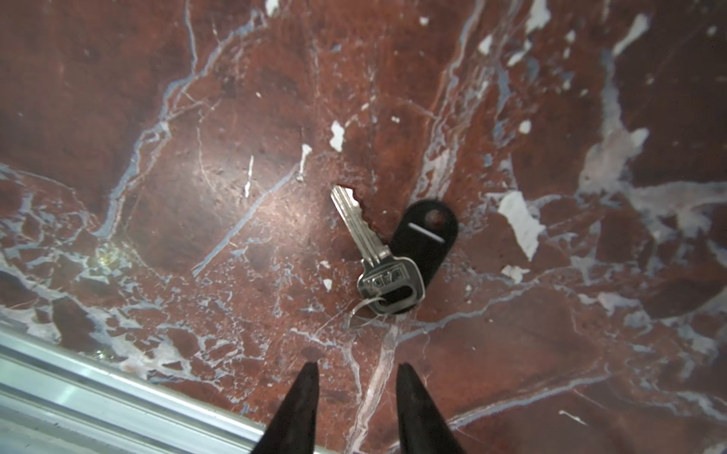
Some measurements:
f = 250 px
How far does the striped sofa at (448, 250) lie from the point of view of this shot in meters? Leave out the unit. Not in view
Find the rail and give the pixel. (99, 392)
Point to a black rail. Not visible
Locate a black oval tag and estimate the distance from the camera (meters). (427, 235), 0.097m
